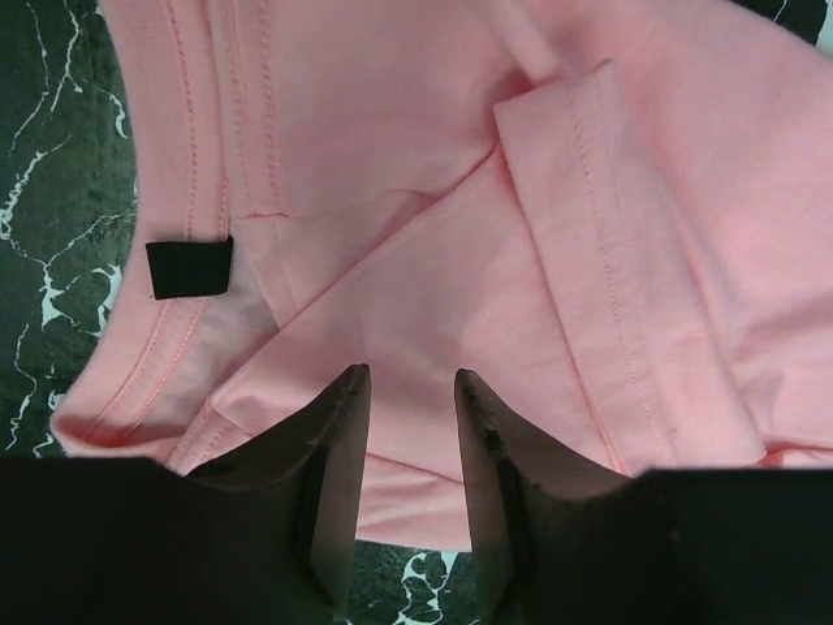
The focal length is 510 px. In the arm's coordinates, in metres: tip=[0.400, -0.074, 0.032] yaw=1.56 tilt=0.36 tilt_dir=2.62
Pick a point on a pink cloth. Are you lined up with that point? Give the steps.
Pink cloth: at (560, 198)
Going straight down, the gripper lands at: (404, 356)
Error right in the picture ≈ 0.042 m
Error up in the picture ≈ 0.051 m
Picture right, in the arm's axes = (cos(yaw), sin(yaw)) = (cos(1.56), sin(1.56)) = (0.011, 1.000)
Picture up, in the arm's axes = (-sin(yaw), cos(yaw)) = (-1.000, 0.011)
Move = error right * picture right + error up * picture up = 0.042 * (0.011, 1.000) + 0.051 * (-1.000, 0.011) = (-0.051, 0.043) m
New position = tip + move = (0.400, -0.074) + (-0.051, 0.043) = (0.349, -0.031) m
Distance to move = sqrt((-0.051)^2 + 0.043^2) = 0.067 m
Lined up (within 0.02 m)? 0.067 >= 0.02, so no
